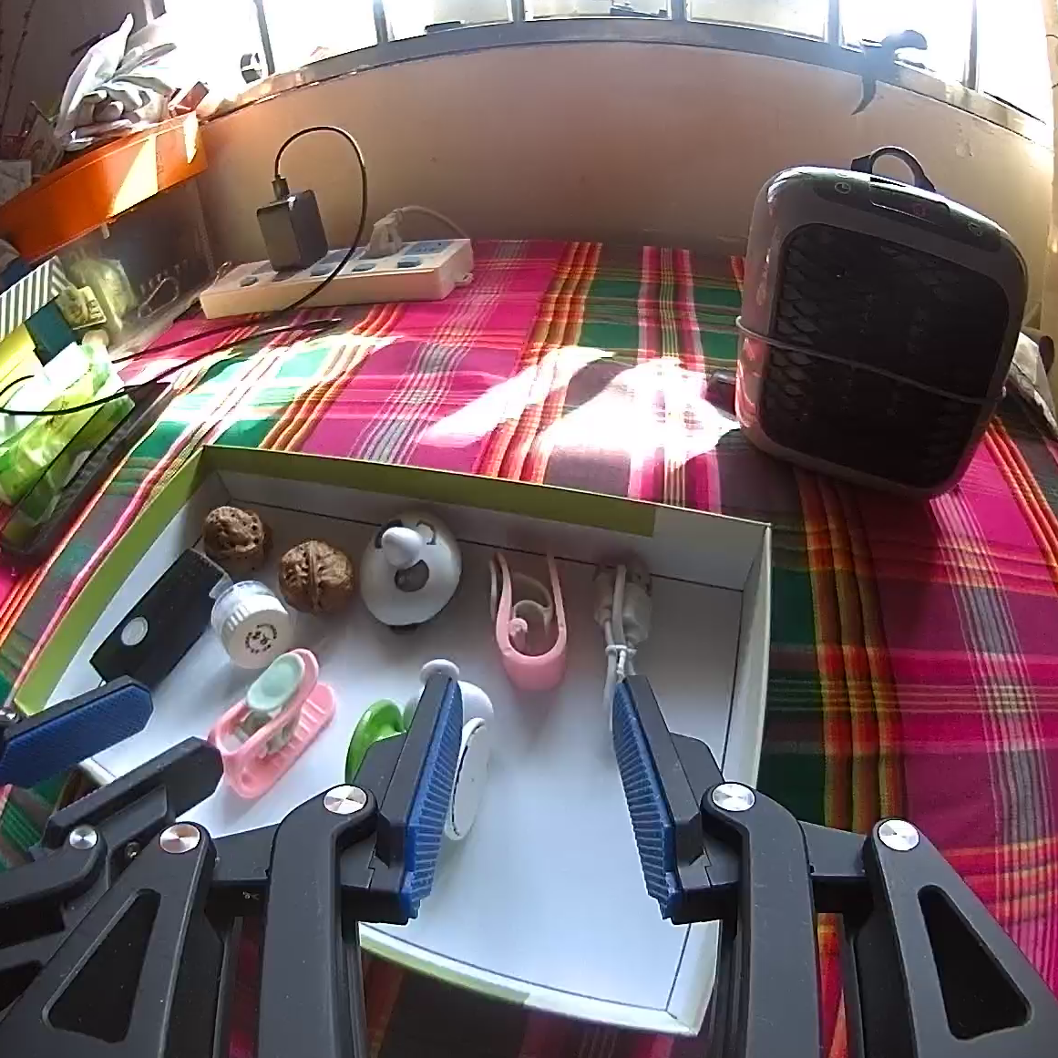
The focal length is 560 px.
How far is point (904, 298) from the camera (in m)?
0.15
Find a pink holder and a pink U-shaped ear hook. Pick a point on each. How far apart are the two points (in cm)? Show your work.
Pink holder: pixel (254, 765), depth ≈ 15.2 cm
Pink U-shaped ear hook: pixel (538, 608), depth ≈ 17.8 cm
Offset in the image plane ≈ 10.2 cm
Depth offset = 17.8 − 15.2 = 2.6 cm
Total distance = √(offset in the image plane² + depth offset²) = √(10.2² + 2.6²) = 10.5 cm
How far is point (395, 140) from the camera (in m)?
0.43
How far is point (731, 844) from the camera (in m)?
0.07
